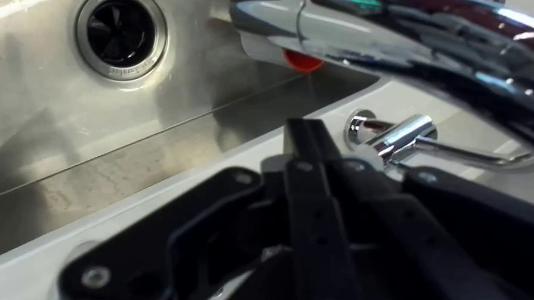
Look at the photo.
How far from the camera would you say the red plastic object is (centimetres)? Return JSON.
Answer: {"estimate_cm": 58.3}
